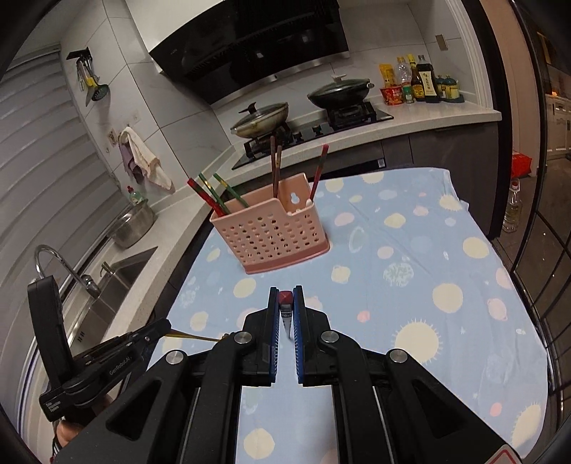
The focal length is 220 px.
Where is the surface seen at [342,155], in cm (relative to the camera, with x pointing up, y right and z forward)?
(32.0, 21.2, 78.2)

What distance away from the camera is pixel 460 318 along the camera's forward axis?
21.7cm

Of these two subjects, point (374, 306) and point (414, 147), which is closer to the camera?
point (374, 306)

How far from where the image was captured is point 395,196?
461 millimetres

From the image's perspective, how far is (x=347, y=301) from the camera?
322 mm

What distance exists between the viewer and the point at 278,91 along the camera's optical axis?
1.111m

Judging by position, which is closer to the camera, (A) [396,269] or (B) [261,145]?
(A) [396,269]

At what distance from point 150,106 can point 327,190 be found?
84.7 centimetres

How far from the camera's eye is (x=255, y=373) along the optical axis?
0.063 m

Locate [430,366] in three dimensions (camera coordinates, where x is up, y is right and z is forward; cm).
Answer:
(-15.3, 17.4, 19.4)

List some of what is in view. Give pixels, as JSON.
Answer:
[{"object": "thin gold spoon handle", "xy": [189, 336]}]

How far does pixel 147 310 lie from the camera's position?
450mm

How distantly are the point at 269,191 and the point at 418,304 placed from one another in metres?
0.318

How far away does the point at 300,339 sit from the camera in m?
0.076

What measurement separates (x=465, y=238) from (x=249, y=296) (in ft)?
1.379

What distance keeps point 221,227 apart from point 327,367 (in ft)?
1.179

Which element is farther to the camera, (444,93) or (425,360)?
(444,93)

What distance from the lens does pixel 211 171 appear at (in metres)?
1.067
